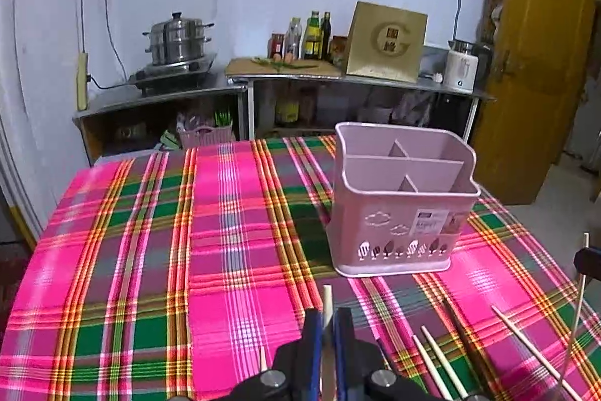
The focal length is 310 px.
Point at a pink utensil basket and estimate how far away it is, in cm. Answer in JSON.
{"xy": [406, 193], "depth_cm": 27.6}
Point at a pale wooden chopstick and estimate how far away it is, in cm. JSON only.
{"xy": [445, 365], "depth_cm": 25.7}
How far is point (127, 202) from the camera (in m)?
0.408
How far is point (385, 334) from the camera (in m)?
0.285
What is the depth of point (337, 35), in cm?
131.4
